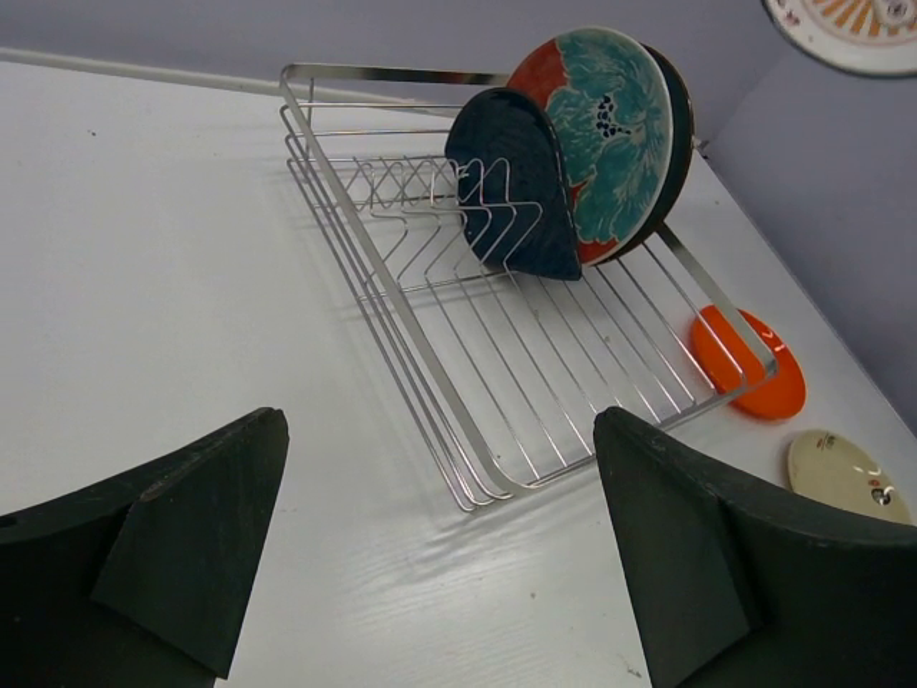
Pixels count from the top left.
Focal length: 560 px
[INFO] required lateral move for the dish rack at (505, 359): right
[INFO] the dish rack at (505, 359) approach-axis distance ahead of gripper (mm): 238
